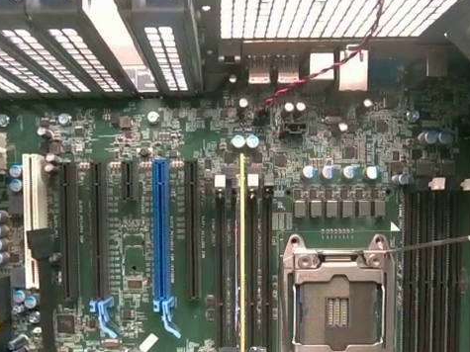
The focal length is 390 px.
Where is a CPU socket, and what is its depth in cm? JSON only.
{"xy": [337, 293], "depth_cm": 25.7}
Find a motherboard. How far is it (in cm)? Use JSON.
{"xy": [224, 220], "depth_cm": 25.5}
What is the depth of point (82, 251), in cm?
26.0
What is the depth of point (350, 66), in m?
0.23
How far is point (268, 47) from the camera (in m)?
0.23
